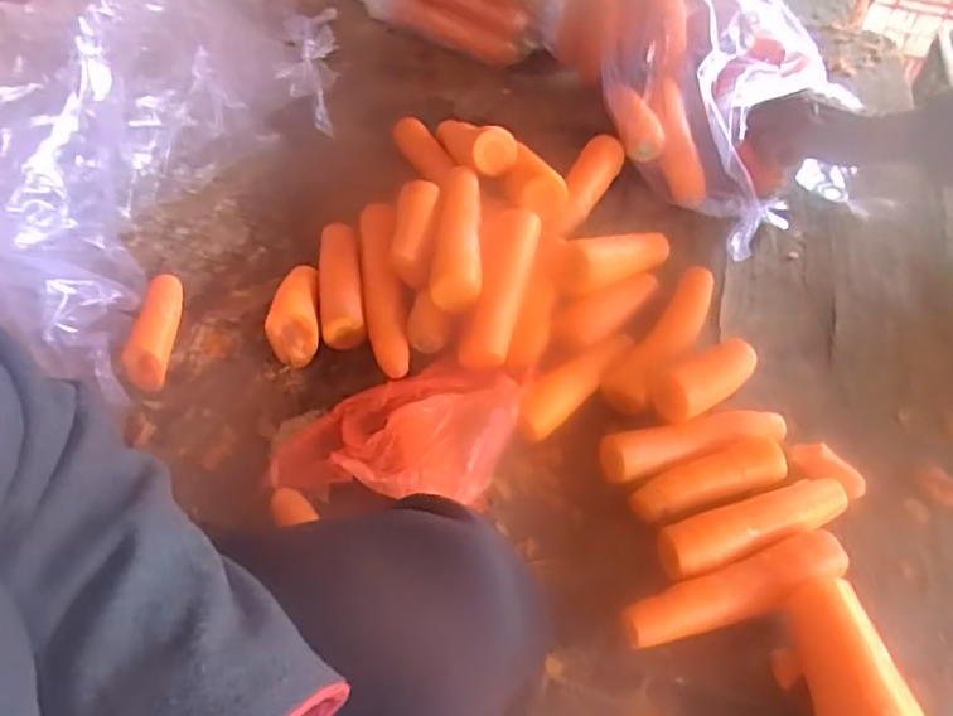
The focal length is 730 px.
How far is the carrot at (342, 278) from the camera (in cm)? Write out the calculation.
Opposite edges: (333, 223), (345, 350)
True size ≈ 12.0 cm
Size in pixels = √((345 − 333)² + (350 − 223)²) = 128 px
Depth = focal length × true size / size in pixels = 730 × 12.0 / 128 = 68.4 cm
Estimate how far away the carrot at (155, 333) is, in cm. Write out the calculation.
Opposite edges: (168, 274), (137, 389)
True size ≈ 10.5 cm
Size in pixels = √((168 − 137)² + (389 − 274)²) = 119 px
Depth = focal length × true size / size in pixels = 730 × 10.5 / 119 = 64.4 cm
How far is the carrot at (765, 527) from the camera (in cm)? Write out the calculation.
Opposite edges: (659, 557), (846, 495)
True size ≈ 14.5 cm
Size in pixels = √((846 − 659)² + (557 − 495)²) = 197 px
Depth = focal length × true size / size in pixels = 730 × 14.5 / 197 = 53.7 cm
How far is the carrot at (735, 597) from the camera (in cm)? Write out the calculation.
Opposite edges: (626, 638), (844, 548)
True size ≈ 16.1 cm
Size in pixels = √((844 − 626)² + (638 − 548)²) = 236 px
Depth = focal length × true size / size in pixels = 730 × 16.1 / 236 = 49.8 cm
